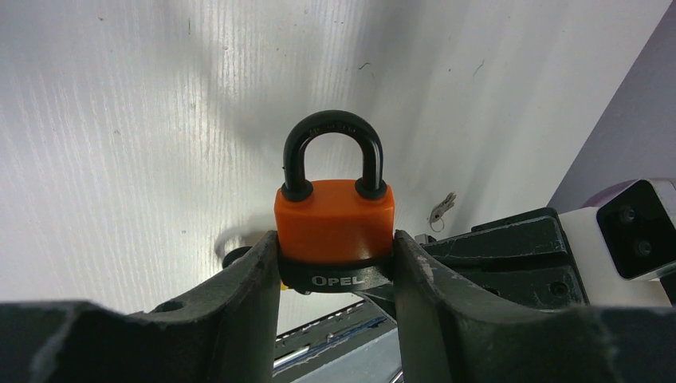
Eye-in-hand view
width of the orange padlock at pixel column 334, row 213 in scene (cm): 4.1
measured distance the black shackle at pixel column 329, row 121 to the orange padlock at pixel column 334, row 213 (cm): 3.1
